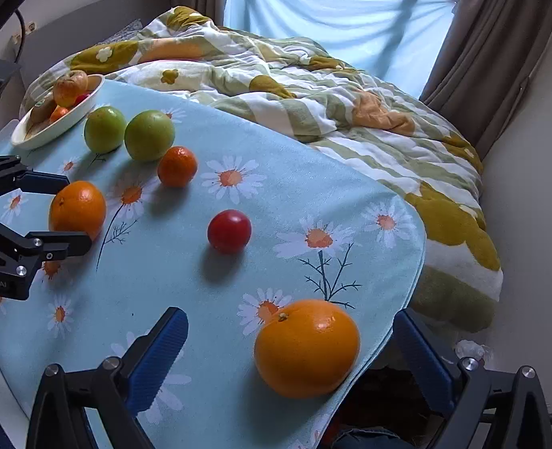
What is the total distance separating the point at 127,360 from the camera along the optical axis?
0.217 feet

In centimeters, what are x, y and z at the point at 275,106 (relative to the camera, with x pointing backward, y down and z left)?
(-50.2, -26.2, 0.4)

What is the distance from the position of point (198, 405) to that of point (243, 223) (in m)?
0.128

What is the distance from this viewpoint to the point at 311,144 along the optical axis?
57.1cm

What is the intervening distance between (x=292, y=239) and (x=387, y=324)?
9.8 cm

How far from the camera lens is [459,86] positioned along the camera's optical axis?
0.779 metres

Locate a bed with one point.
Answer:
(328,88)

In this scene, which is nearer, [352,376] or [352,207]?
[352,376]

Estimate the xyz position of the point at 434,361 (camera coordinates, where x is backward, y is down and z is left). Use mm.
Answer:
(-64, 48, -56)

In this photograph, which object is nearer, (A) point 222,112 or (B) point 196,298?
(B) point 196,298

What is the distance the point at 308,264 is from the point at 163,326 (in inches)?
4.77

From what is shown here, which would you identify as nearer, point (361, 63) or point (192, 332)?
point (192, 332)

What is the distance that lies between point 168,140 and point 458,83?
1251mm

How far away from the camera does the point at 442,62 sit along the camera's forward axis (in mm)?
779

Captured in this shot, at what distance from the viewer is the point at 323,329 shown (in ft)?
0.357

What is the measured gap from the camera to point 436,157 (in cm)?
61.3

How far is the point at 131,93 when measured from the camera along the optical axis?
0.316 meters

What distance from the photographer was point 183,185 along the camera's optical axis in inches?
7.93
